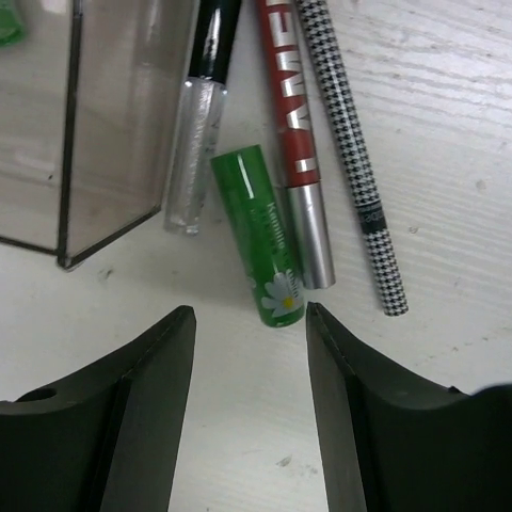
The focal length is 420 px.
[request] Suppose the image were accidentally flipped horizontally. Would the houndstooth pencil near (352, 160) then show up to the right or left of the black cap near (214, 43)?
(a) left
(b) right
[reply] (a) left
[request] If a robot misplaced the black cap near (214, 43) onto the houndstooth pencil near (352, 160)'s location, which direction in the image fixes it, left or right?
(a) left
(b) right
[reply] (a) left
